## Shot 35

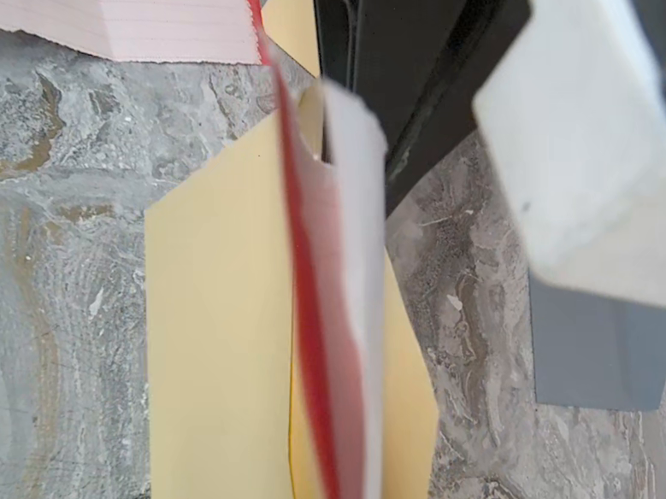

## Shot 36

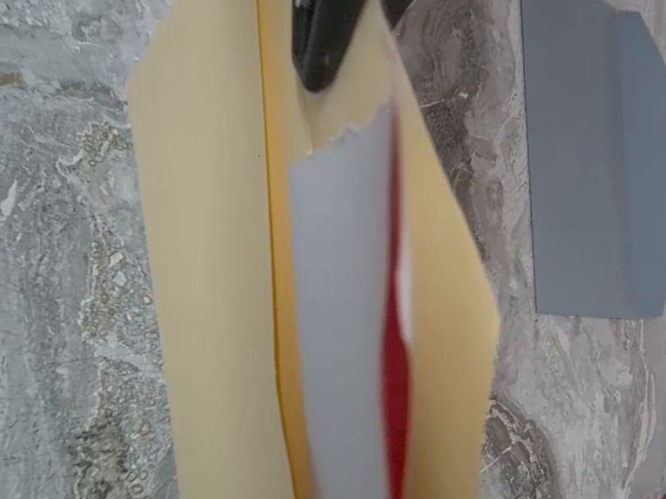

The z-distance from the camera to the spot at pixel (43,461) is 203 mm.
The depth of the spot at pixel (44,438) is 205 mm.
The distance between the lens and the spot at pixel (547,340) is 345 mm.
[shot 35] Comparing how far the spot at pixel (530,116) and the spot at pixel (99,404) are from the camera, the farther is the spot at pixel (99,404).
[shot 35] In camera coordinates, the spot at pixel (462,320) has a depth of 359 mm.
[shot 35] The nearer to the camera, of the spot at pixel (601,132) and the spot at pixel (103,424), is the spot at pixel (601,132).
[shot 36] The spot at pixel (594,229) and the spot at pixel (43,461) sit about 348 mm from each other.
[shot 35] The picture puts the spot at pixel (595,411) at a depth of 396 mm.
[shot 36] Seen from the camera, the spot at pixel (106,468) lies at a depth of 212 mm.
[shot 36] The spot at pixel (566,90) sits 396 mm from the camera.
